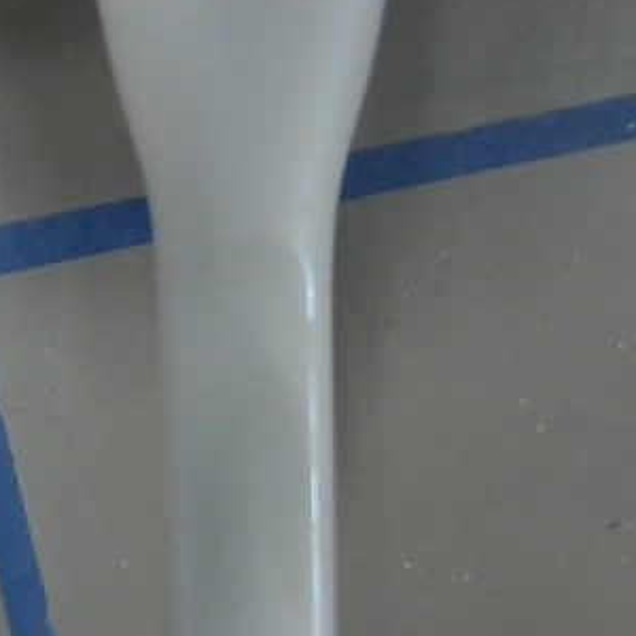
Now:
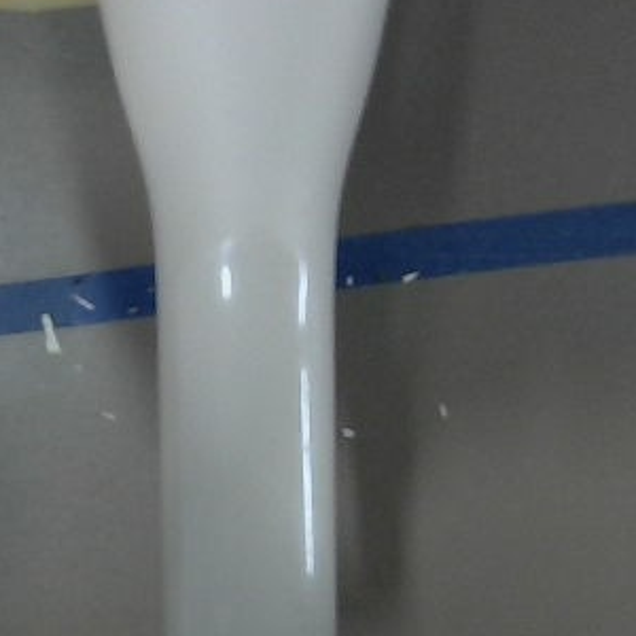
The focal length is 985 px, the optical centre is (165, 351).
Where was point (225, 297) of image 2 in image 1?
moved
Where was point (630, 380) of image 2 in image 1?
out of view
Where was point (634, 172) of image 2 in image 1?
out of view
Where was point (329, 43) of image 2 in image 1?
moved
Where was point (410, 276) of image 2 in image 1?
out of view
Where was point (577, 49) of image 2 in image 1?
out of view
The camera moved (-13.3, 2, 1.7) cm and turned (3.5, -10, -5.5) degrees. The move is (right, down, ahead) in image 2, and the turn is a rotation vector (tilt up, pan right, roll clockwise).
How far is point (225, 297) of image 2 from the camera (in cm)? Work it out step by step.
Match in image 1: it moved, so can't triangulate
Depth ≈ 12.3 cm
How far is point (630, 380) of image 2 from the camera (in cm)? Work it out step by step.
Match in image 1: out of view, so can't triangulate
Depth ≈ 19.0 cm
